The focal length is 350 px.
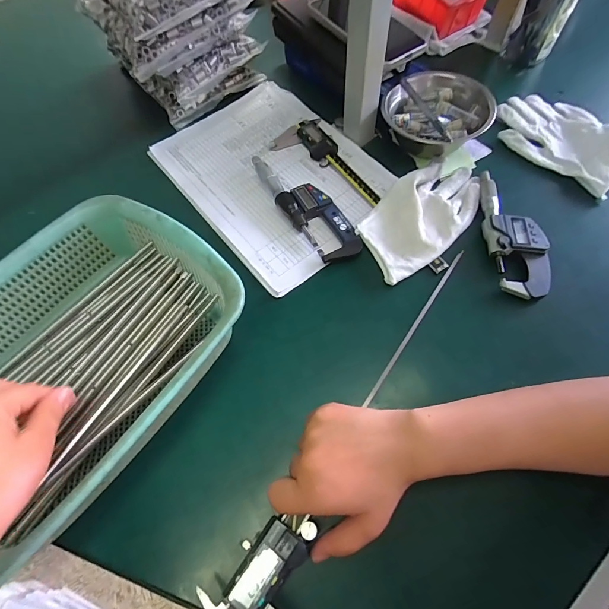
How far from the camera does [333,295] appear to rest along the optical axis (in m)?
0.372

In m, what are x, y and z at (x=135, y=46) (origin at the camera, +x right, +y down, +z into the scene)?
(-0.201, -0.307, 0.420)

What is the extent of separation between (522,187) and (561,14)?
0.226m

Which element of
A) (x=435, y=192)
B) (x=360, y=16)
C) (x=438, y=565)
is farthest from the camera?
(x=435, y=192)

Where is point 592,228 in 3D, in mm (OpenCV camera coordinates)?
(301, -79, 370)

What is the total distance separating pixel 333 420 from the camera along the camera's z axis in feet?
0.883

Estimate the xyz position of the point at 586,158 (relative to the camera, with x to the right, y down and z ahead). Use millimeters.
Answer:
(332, -171, 415)

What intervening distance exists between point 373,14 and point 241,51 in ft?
0.761

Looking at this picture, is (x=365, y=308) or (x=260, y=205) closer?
(x=365, y=308)

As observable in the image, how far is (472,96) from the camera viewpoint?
0.412m

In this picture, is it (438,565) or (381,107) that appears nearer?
(438,565)

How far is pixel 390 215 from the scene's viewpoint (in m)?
0.389

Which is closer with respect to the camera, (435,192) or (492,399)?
(492,399)

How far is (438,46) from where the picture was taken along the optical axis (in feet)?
1.715

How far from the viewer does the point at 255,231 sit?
0.414m

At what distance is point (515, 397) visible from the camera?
26.9 centimetres

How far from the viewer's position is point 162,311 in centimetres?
34.8

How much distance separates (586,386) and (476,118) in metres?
0.313

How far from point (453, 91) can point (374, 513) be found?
47.2cm

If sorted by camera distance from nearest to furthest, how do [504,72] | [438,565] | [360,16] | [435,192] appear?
[438,565]
[360,16]
[435,192]
[504,72]

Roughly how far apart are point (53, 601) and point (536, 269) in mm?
494

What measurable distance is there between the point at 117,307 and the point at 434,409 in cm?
30.4

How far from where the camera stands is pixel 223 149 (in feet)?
1.552
